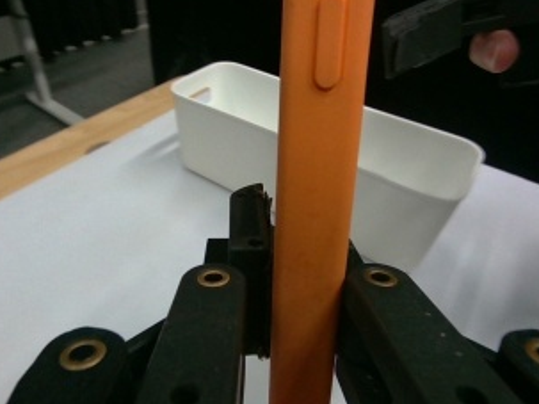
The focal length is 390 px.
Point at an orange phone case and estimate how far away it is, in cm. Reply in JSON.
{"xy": [326, 15], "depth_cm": 6.0}
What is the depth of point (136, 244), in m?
0.346
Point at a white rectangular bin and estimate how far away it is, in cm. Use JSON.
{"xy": [420, 162], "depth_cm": 35.4}
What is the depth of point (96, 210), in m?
0.376
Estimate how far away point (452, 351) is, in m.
0.055
